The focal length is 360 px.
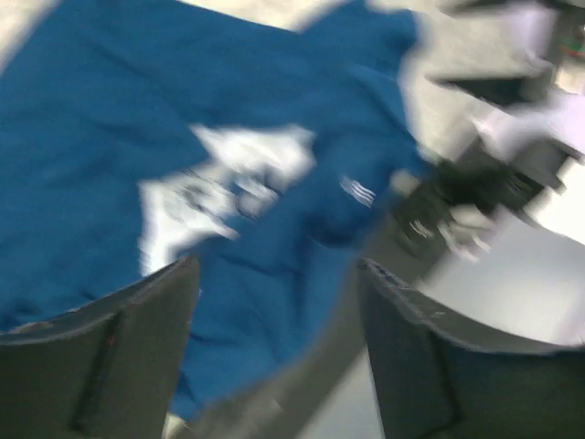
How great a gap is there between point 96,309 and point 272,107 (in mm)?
320

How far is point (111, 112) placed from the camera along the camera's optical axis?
306 millimetres

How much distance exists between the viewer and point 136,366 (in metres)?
0.090

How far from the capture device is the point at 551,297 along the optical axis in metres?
0.631

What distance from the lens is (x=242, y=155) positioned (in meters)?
0.364

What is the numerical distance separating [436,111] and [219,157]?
1.025ft

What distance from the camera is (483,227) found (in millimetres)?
529

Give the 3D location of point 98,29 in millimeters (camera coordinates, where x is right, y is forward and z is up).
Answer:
(-161, 296, 161)

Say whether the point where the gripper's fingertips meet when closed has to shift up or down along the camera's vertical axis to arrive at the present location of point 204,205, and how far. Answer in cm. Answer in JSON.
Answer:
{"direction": "up", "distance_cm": 3.4}

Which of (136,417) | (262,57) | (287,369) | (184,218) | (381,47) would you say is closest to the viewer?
(136,417)

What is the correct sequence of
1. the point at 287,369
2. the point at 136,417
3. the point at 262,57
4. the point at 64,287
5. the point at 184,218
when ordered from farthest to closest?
1. the point at 287,369
2. the point at 262,57
3. the point at 184,218
4. the point at 64,287
5. the point at 136,417

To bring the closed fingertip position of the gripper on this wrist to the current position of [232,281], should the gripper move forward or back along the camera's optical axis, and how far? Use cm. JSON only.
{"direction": "forward", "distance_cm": 20.8}

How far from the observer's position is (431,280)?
496 millimetres

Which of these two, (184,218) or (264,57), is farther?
(264,57)

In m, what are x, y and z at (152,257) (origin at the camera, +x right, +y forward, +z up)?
(-0.129, 0.331, -0.033)

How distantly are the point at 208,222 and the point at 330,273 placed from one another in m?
0.143

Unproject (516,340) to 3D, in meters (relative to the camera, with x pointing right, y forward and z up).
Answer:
(0.042, 0.066, -0.022)

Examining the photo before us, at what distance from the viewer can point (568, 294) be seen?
0.656 m

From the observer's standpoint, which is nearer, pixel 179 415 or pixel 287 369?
pixel 179 415

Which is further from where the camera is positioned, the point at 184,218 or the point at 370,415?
the point at 370,415

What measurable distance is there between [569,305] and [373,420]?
46.7cm

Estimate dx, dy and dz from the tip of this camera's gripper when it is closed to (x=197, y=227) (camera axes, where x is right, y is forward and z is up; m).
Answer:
(-0.085, 0.200, 0.012)

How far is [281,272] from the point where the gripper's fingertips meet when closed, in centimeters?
23.0

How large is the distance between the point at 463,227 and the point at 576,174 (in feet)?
0.552

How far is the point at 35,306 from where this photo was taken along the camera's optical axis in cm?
28.8

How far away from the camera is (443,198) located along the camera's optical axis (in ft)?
1.555

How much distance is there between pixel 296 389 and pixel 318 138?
0.931 feet
